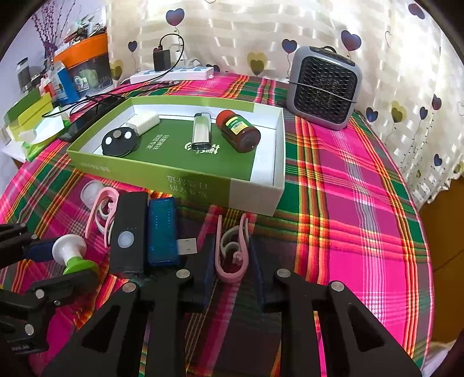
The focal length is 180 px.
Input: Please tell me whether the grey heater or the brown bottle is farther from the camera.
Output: the grey heater
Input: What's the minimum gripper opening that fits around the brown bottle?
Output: approx. 30 mm
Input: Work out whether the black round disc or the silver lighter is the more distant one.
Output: the silver lighter
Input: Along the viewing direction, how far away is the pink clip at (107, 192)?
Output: approx. 126 mm
